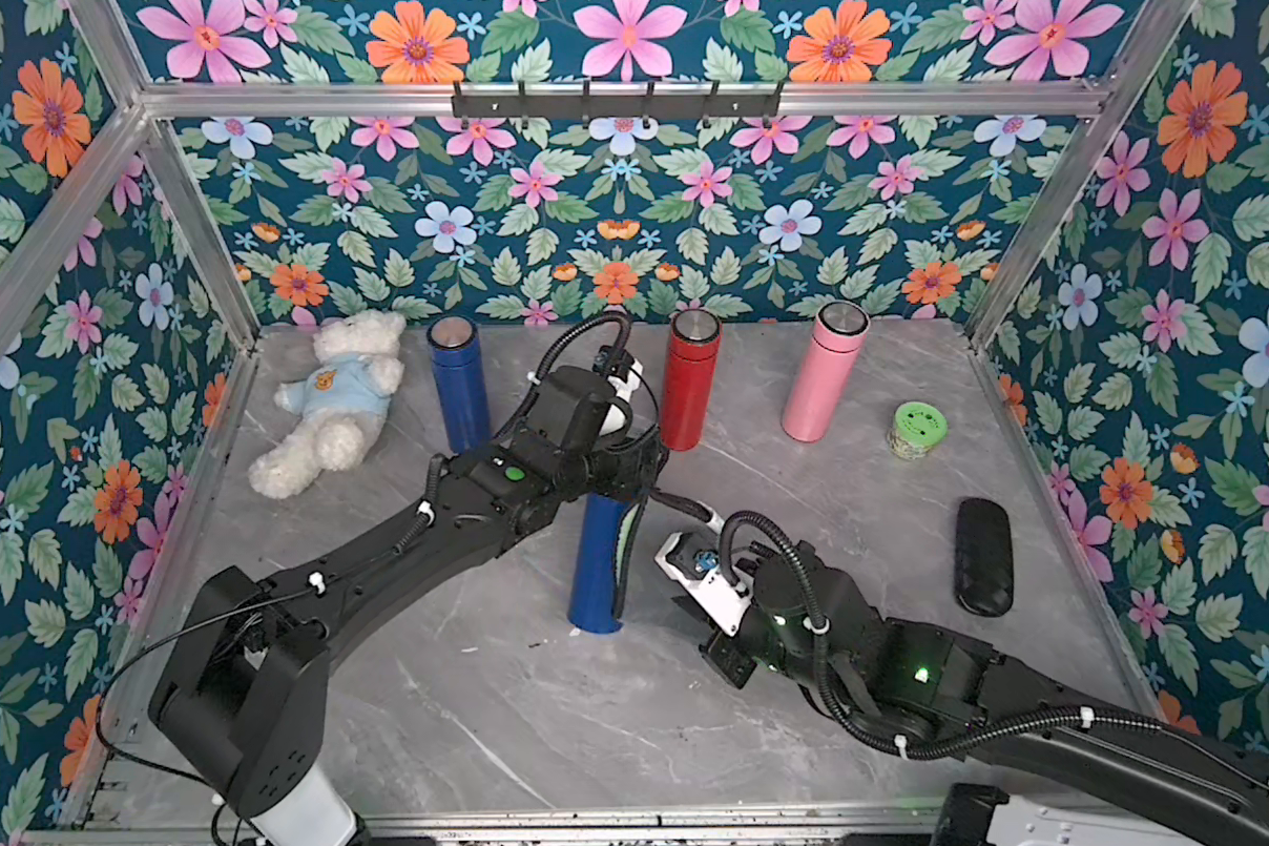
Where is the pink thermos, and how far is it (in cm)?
(840, 327), 93.3 cm
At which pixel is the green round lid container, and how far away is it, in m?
(917, 427), 1.045 m
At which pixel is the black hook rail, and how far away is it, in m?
(521, 106), 0.936 m
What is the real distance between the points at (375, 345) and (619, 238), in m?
0.386
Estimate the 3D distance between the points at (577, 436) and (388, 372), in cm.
43.0
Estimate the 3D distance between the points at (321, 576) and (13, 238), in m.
0.567
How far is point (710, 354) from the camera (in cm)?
94.7
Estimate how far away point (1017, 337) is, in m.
1.183
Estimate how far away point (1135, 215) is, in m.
0.935
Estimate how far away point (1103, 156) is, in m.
0.989
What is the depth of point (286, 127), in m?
0.991
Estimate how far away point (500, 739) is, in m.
0.844
